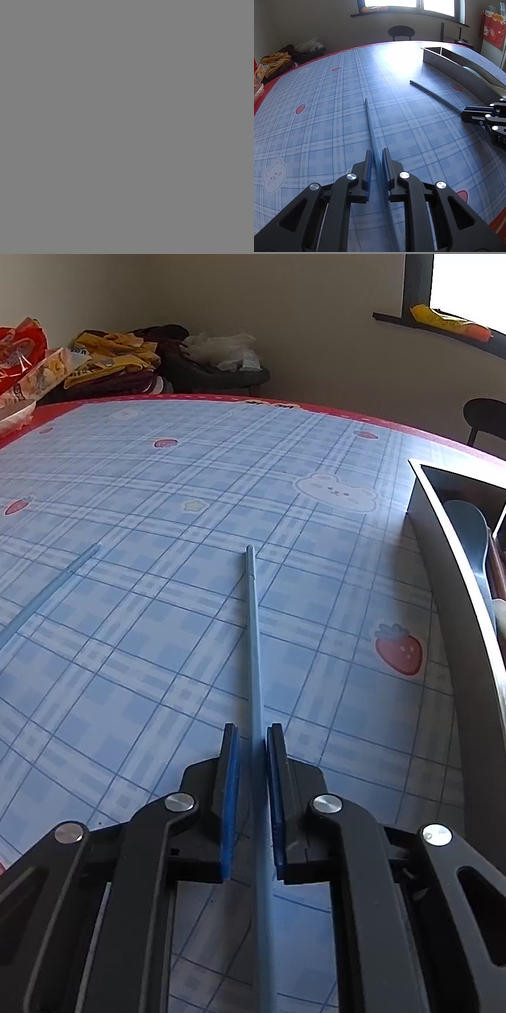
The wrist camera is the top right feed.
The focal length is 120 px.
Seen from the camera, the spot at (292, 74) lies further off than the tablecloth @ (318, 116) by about 17.8 cm.
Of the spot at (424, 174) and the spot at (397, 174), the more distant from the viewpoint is the spot at (424, 174).
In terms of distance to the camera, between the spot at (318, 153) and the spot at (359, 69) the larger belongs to the spot at (359, 69).
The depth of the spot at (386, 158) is 9.6 cm.
